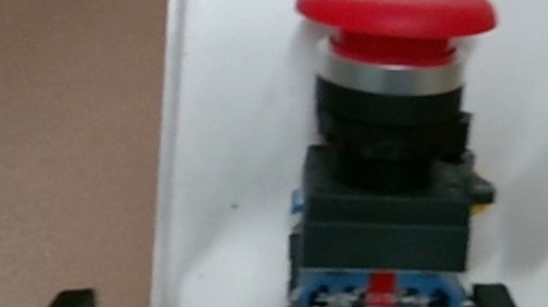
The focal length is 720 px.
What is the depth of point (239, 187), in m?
0.253
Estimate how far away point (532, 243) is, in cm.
26.2
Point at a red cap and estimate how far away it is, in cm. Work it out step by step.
Pixel: (393, 21)
Edges: (303, 14), (491, 28)
Apparent span = sqrt((491 - 303)^2 + (28 - 14)^2) = 189 px
Actual span ≈ 5.4 cm
Depth = focal length * actual span / apparent span = 720 * 5.4 / 189 = 20.6 cm
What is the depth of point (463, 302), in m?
0.191
